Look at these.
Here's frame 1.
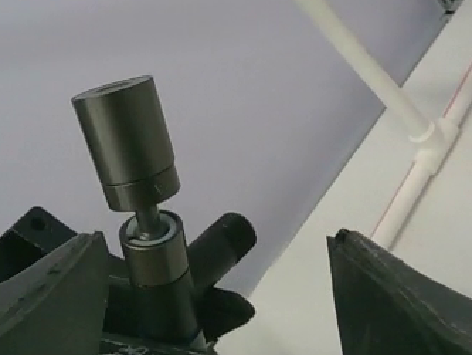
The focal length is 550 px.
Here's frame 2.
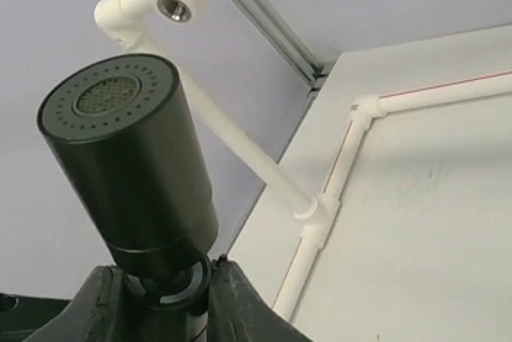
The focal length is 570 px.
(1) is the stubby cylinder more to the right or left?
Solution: Left
